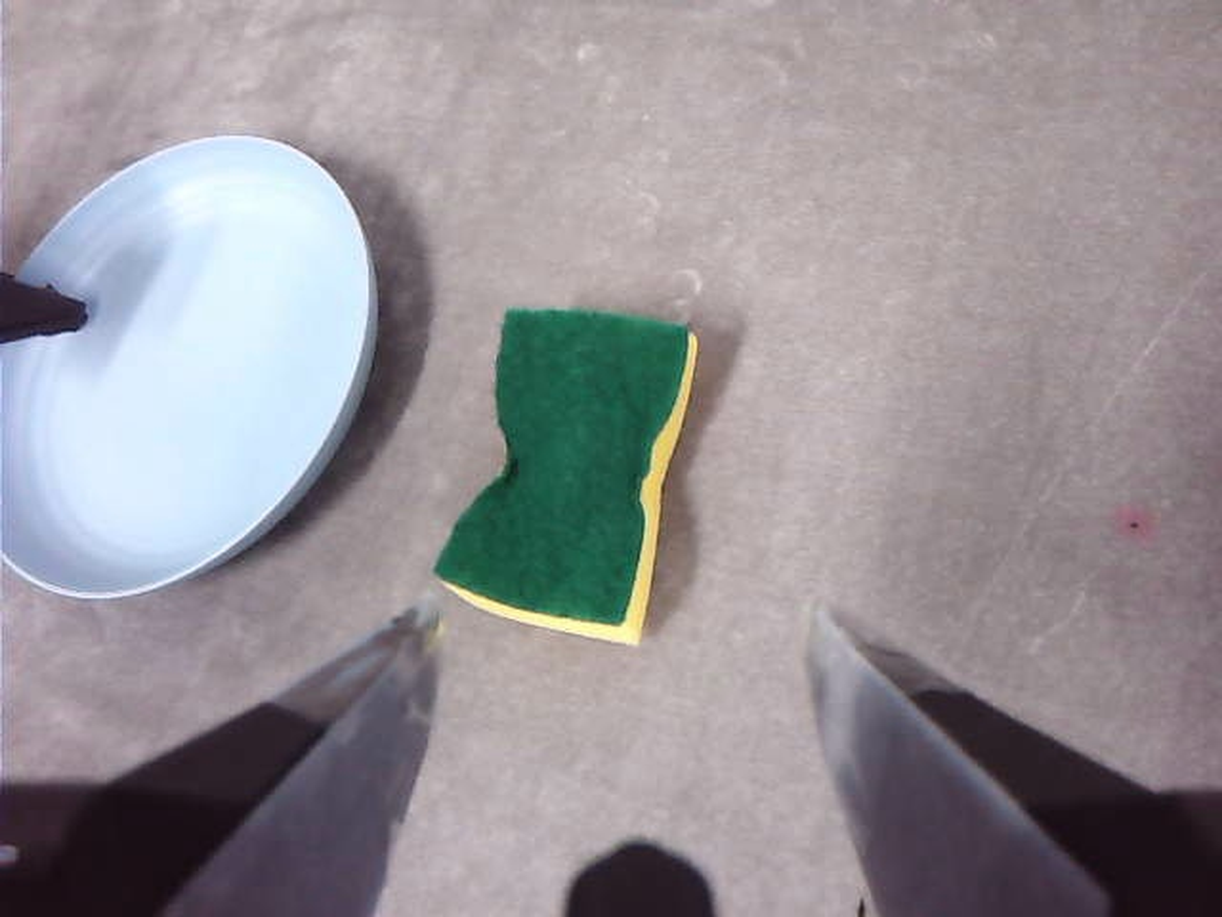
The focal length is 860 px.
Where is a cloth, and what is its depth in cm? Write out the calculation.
Position in the image: (569, 469)
Endpoints: (534, 623), (596, 312)
Apparent size = √((596 − 534)² + (623 − 312)²) = 317 px
Real size ≈ 10.5 cm
Depth = focal length × real size / apparent size = 860 × 10.5 / 317 = 28.5 cm
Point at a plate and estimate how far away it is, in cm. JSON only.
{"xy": [189, 362], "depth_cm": 37.3}
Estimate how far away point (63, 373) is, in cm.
39.0
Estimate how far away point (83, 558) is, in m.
0.352
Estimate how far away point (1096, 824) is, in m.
0.067
